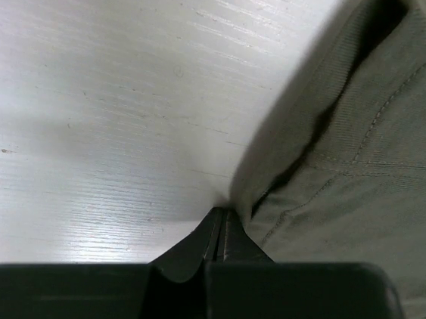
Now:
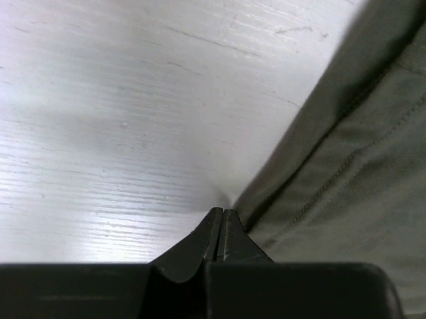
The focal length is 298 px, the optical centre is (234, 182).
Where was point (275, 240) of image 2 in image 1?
hidden
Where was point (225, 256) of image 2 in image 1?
on the gripper
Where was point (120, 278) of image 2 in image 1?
on the gripper
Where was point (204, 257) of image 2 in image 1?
on the gripper
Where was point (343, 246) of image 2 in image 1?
hidden
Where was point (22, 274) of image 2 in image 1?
on the gripper
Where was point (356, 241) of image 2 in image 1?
hidden
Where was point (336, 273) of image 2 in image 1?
on the gripper
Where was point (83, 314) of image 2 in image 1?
on the gripper
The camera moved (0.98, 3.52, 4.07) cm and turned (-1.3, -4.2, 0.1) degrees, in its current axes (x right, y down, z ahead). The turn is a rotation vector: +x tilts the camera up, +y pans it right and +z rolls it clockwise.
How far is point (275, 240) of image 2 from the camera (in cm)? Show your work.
Same point in image 1: hidden, so can't triangulate
Estimated depth ≈ 16.2 cm
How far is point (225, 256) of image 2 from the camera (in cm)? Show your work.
Same point in image 1: it moves with the camera, so can't triangulate
Estimated depth ≈ 8.5 cm
